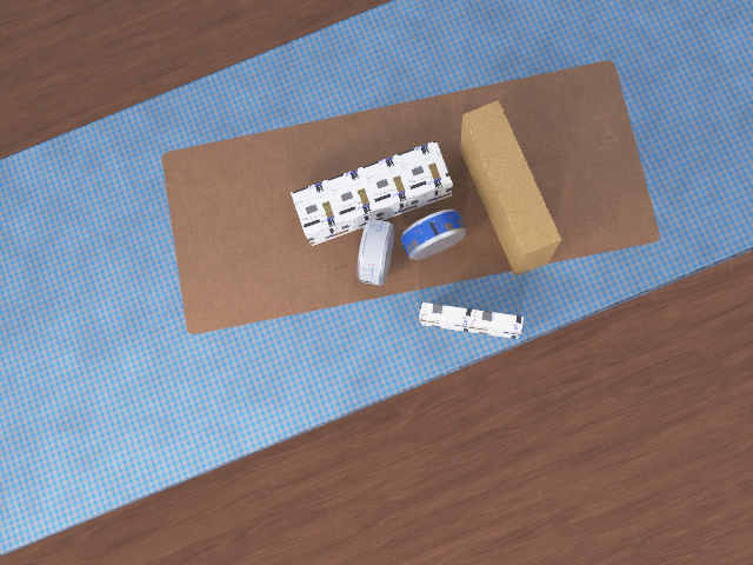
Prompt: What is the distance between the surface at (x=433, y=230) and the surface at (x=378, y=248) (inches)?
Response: 3.0 inches

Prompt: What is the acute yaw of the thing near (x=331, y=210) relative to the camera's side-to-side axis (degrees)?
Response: 19 degrees

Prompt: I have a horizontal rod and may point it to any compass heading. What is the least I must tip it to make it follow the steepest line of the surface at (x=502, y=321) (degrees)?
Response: 0 degrees

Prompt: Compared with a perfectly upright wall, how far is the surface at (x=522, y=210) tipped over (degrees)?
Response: 90 degrees

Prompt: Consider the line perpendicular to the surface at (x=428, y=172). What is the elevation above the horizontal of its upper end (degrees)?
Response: 90 degrees

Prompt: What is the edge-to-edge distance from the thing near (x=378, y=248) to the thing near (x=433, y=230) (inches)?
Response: 0.5 inches

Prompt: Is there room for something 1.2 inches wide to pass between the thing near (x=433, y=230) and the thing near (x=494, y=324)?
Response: Yes

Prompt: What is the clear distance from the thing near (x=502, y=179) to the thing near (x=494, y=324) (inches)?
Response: 2.5 inches

